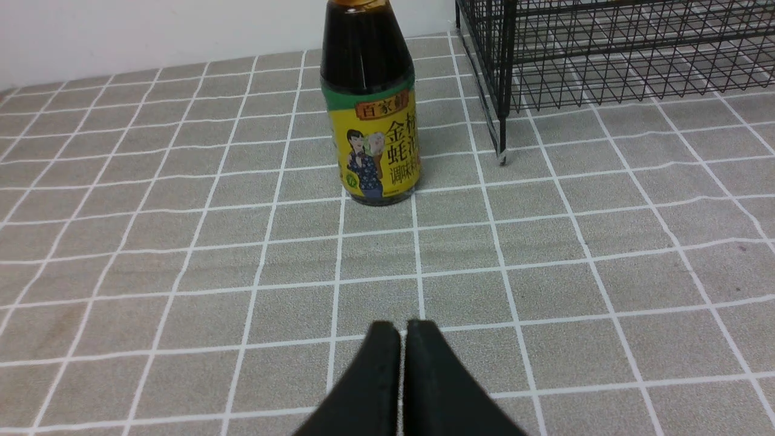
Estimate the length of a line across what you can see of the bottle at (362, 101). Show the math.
True size ~ 5.3 cm
Edge pixels: (326, 104), (415, 99)
Size in the image = sqrt((415 - 326)**2 + (104 - 99)**2) = 89 px
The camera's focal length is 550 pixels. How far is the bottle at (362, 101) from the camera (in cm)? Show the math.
Distance from the camera = focal length * true size / size in the image = 550 * 5.3 / 89 = 32.8 cm
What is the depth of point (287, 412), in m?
0.261
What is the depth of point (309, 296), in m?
0.314
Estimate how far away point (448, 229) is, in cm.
34.6
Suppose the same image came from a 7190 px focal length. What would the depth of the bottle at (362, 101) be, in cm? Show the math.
Distance from the camera = focal length * true size / size in the image = 7190 * 5.3 / 89 = 428.2 cm
